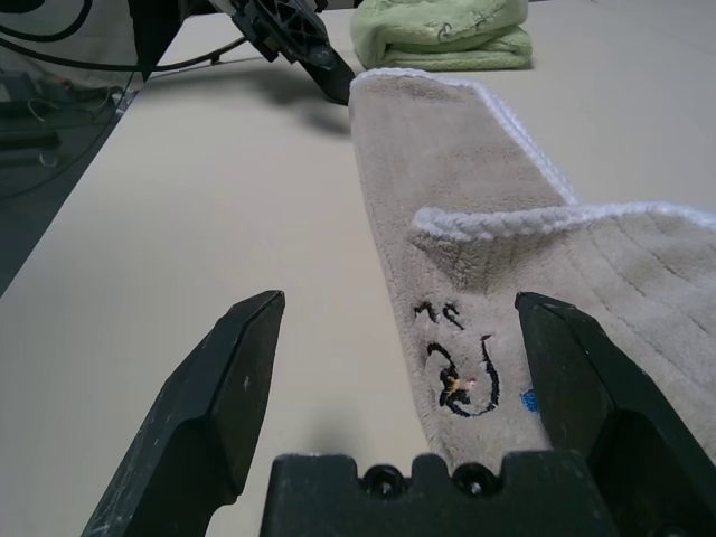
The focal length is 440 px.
Input: Measure how far point column 25, row 317 and point column 208, row 131 are from each other. (in inches) Number only.
Output: 7.5
Input: I'm checking: point column 175, row 120 further than 9 inches from the camera? Write 1 for yes and 0 for no.
Output: 1
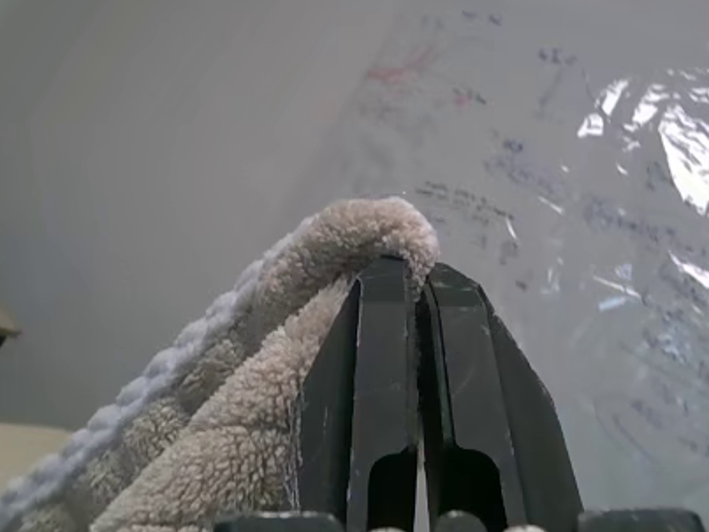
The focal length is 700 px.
Input: Measure how far point column 454, row 36 and the towel near column 226, row 453 are from each other. (in inches) Number only.
Output: 59.7
Input: I'm checking: the towel near column 226, row 453 further than 2 inches from the camera? Write 1 for yes and 0 for no.
Output: 1
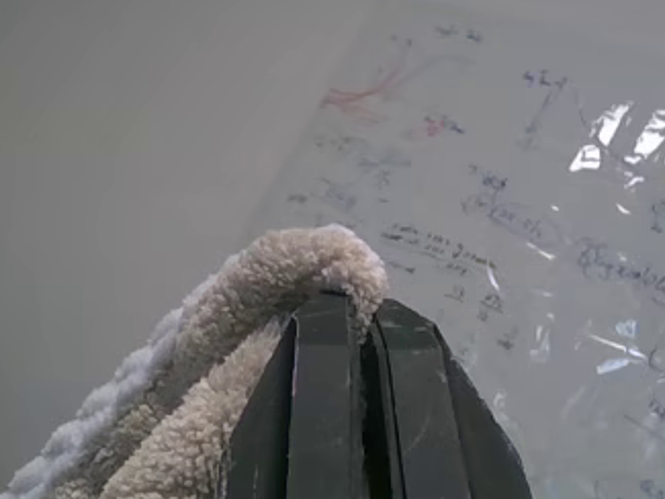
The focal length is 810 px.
Input: Measure how far the glossy sheet near column 606, row 356 and point column 475, row 78 are from each other. (in inches) Number only.
Output: 22.0
Input: I'm checking: point column 33, row 285 further than 30 inches from the camera? Write 1 for yes and 0 for no.
Output: 1
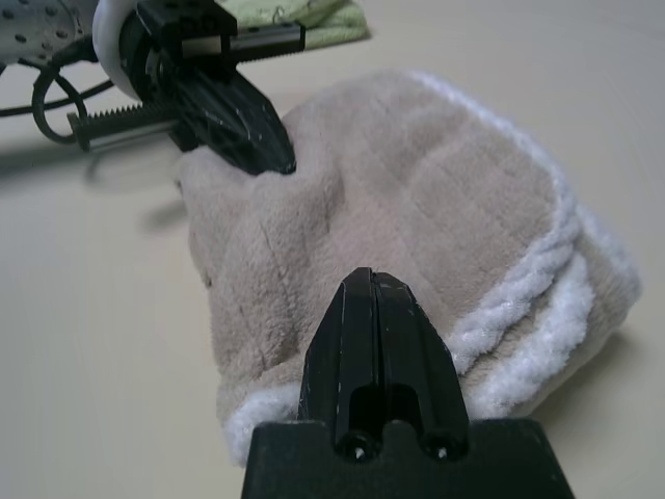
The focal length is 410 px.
Input: Measure how far the towel near column 448, row 197 and point column 260, row 72 are from each other. (in inches) Number only.
Output: 10.6
Input: I'm checking: the towel near column 448, row 197 further than 2.3 inches from the camera? Write 1 for yes and 0 for no.
Output: 1
